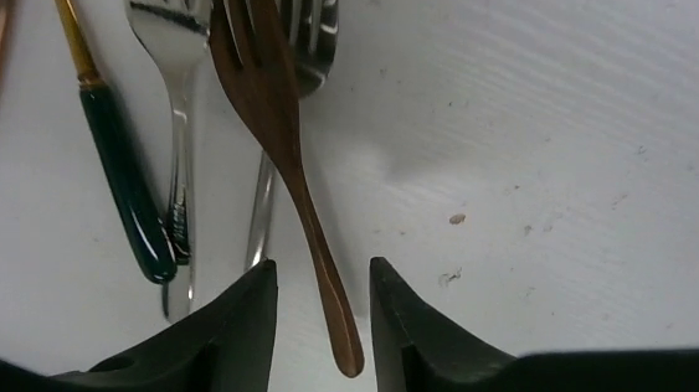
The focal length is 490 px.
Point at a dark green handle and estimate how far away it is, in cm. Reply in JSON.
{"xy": [143, 223], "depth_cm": 18.6}
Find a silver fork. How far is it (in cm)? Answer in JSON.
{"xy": [314, 58], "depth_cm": 14.6}
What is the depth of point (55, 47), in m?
0.16
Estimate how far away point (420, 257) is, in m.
0.19
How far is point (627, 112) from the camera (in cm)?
14.4
